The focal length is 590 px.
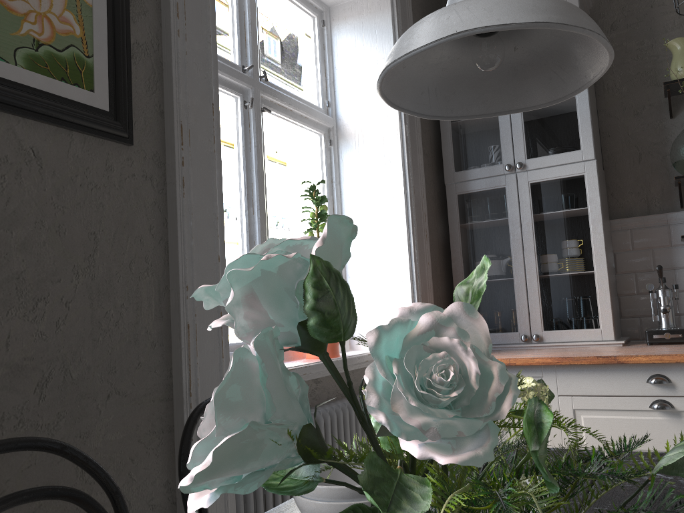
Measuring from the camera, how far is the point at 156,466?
1.45 m

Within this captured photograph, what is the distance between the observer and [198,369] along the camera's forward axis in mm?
1557

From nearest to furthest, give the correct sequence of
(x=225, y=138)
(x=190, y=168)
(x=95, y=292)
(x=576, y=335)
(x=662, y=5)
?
1. (x=95, y=292)
2. (x=190, y=168)
3. (x=576, y=335)
4. (x=662, y=5)
5. (x=225, y=138)

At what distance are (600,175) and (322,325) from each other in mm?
3011

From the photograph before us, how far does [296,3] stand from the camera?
303 cm

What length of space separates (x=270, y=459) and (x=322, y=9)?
127 inches

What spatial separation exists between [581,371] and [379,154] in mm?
1417

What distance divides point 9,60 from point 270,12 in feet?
28.3

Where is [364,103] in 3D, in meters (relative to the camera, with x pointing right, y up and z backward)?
(-0.02, 0.80, -3.10)

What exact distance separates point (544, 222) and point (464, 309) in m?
2.96

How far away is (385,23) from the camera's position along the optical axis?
10.1ft

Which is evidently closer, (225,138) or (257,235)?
(257,235)

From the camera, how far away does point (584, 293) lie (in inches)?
117

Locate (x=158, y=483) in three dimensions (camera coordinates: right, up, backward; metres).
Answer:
(-0.51, -0.55, -1.45)

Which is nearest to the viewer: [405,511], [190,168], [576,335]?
[405,511]

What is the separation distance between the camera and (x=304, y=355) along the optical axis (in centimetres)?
269

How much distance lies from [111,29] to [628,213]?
2757 mm

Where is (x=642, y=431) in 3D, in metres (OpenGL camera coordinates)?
(1.11, -0.71, -2.39)

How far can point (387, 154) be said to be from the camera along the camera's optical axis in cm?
302

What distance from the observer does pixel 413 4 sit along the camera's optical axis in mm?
3351

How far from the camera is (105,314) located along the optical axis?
53.7 inches

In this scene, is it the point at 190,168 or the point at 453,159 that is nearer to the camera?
the point at 190,168

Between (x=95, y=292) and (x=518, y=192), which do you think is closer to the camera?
(x=95, y=292)
